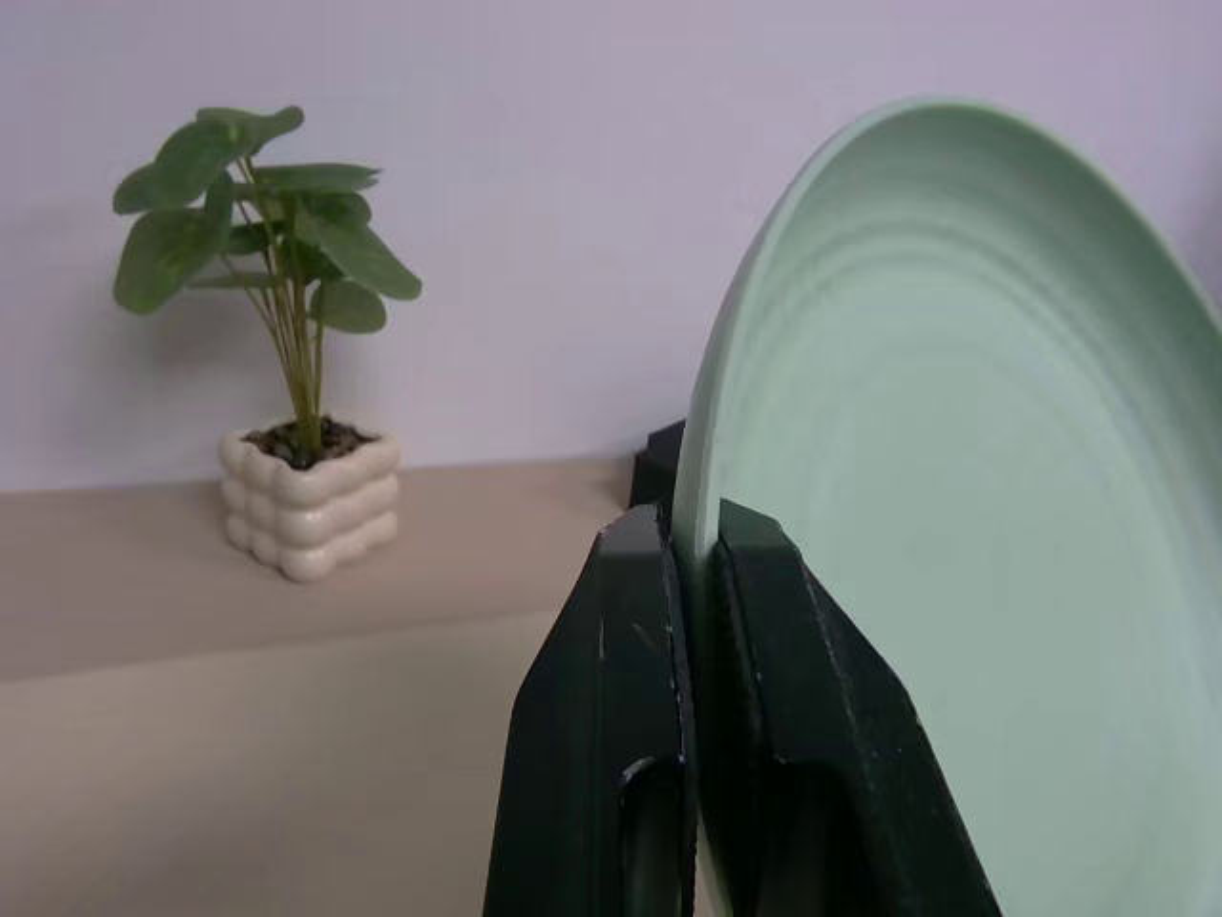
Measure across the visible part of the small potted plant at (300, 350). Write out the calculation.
Physical span ≈ 27.3 cm
Edges: (192, 122), (390, 538)
Span in pixels = √((390 − 192)² + (538 − 122)²) = 461 px
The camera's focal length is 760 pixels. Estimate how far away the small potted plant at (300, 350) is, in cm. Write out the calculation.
Depth = focal length × physical span / span in pixels = 760 × 27.3 / 461 = 45.0 cm
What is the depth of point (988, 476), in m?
0.159
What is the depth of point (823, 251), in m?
0.137
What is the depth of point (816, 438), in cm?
13.3
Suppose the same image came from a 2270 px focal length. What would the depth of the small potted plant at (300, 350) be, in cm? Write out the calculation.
Depth = focal length × physical span / span in pixels = 2270 × 27.3 / 461 = 134.4 cm
